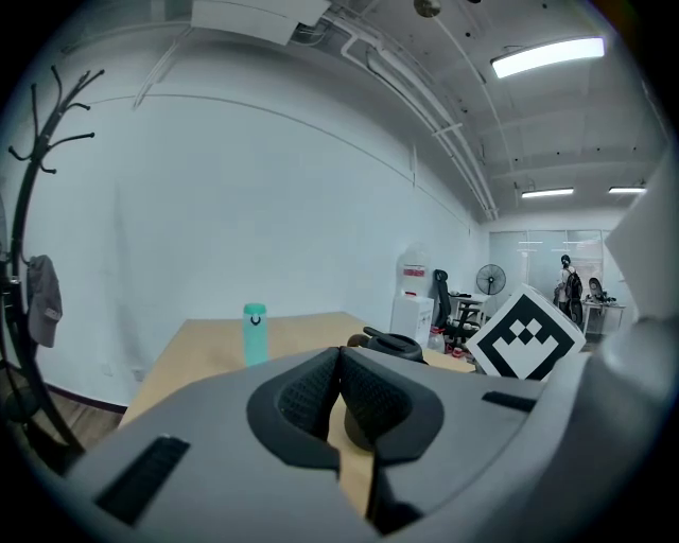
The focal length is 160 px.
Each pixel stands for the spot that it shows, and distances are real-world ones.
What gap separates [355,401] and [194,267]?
100.8cm

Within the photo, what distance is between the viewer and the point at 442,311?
1.973 m

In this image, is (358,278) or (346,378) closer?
(346,378)

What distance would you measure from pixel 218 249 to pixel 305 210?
1.953ft

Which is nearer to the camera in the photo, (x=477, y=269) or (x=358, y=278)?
(x=358, y=278)

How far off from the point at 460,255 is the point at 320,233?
300.6cm

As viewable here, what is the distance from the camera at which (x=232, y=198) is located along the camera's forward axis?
2.609ft

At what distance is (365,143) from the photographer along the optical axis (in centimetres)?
133.4

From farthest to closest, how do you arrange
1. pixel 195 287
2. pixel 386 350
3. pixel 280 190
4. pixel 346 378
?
pixel 280 190
pixel 195 287
pixel 386 350
pixel 346 378

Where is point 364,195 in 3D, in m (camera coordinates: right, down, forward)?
(0.216, -0.641, 1.331)

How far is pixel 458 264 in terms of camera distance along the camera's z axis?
2685mm

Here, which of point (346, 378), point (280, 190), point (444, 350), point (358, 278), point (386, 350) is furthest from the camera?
point (444, 350)

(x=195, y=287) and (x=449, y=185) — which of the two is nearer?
(x=195, y=287)

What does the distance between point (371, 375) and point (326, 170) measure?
1.328m

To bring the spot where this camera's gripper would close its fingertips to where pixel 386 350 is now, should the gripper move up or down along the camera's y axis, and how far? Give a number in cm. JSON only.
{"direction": "down", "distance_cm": 7.0}

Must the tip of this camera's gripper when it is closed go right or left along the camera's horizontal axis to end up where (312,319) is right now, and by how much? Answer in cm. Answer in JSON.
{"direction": "left", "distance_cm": 18.0}

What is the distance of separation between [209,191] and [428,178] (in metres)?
2.550

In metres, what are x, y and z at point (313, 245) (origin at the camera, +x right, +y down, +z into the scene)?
(-0.180, -0.160, 1.090)

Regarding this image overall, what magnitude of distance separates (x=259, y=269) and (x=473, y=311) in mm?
2170

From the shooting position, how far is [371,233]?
138.3 centimetres

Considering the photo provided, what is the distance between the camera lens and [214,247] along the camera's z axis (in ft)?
2.492

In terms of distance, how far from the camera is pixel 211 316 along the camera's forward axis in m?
0.754

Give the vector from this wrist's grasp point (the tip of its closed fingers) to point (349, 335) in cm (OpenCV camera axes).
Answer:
(4.1, 28.0, 65.7)

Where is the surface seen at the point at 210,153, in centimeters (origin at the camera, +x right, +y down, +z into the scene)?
(-77.3, -69.5, 68.5)

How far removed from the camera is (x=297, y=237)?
3.362 ft

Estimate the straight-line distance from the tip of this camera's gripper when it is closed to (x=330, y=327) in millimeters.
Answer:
811

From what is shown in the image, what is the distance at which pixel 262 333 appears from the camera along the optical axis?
0.383 meters
